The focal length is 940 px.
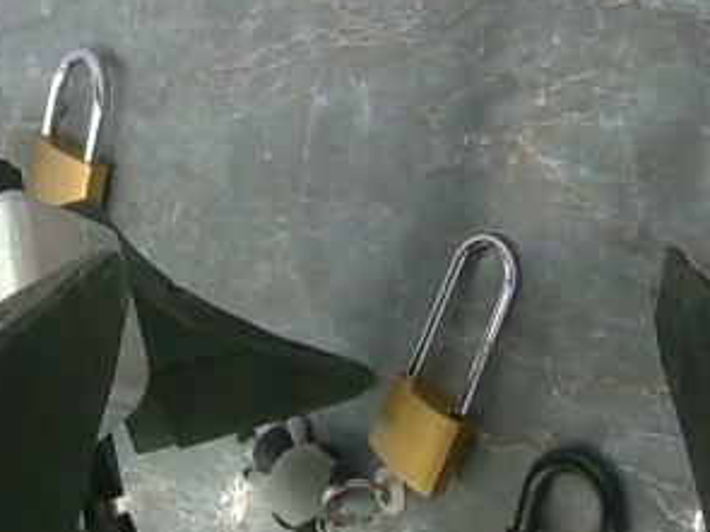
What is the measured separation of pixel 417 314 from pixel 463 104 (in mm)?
69

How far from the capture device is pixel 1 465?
0.110 m

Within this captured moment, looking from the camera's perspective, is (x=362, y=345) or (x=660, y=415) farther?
(x=362, y=345)

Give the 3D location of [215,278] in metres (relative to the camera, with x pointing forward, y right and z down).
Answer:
(0.391, -0.056, 0.004)

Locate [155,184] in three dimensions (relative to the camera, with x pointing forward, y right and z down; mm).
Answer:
(424, -89, -37)

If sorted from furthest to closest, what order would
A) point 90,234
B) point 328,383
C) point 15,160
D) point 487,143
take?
point 15,160
point 328,383
point 487,143
point 90,234

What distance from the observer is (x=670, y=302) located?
0.143 metres

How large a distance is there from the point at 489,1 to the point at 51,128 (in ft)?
0.924

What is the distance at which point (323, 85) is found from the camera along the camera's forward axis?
338mm

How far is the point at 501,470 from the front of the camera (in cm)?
28.4

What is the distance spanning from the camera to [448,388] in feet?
0.980

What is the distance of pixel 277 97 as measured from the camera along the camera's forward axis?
35.7 centimetres

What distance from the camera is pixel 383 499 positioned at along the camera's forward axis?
0.318 meters

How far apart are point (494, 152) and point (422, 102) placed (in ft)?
0.113

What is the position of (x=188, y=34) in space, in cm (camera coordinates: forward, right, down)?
(40.2, -7.2, -10.0)

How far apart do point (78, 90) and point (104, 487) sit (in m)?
0.294

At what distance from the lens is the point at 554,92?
264 millimetres

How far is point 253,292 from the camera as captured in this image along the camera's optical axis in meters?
0.373

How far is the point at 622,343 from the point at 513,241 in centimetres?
4.5

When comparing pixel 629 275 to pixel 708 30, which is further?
pixel 629 275

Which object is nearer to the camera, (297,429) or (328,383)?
(328,383)

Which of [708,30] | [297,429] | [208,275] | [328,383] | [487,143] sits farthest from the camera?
[208,275]
